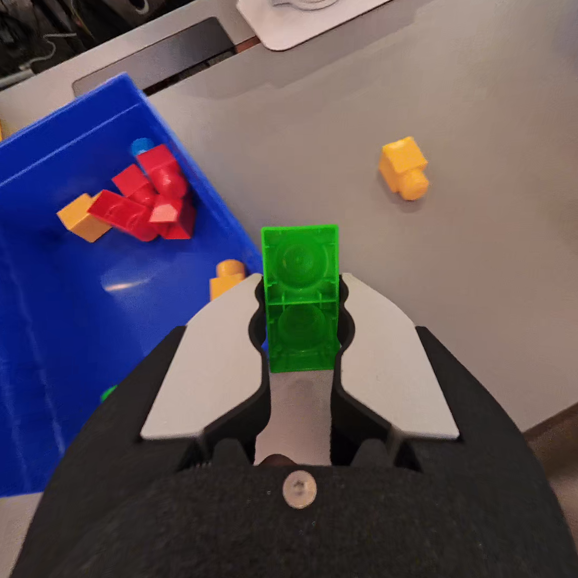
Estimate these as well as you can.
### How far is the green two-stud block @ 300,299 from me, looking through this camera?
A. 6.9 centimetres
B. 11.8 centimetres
B

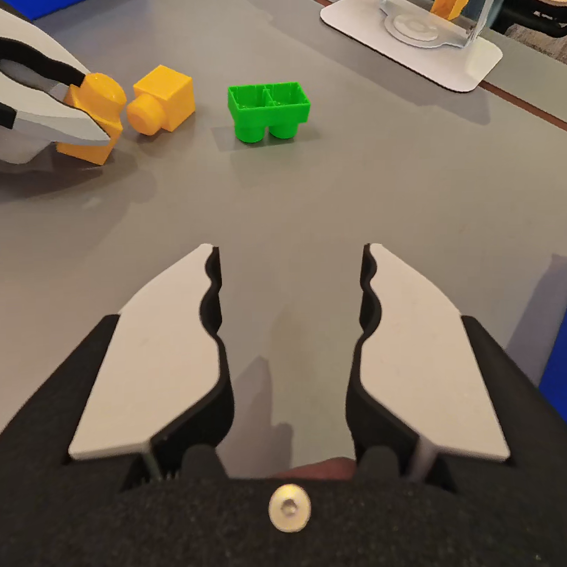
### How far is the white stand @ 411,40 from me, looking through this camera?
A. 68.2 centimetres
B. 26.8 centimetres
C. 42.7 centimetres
C

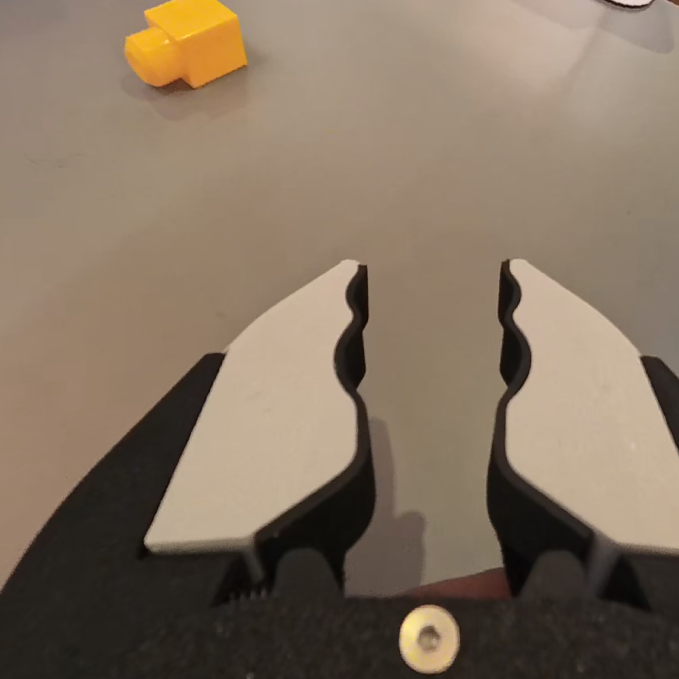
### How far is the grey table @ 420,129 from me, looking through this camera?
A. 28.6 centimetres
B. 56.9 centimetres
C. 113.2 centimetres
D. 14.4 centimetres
A

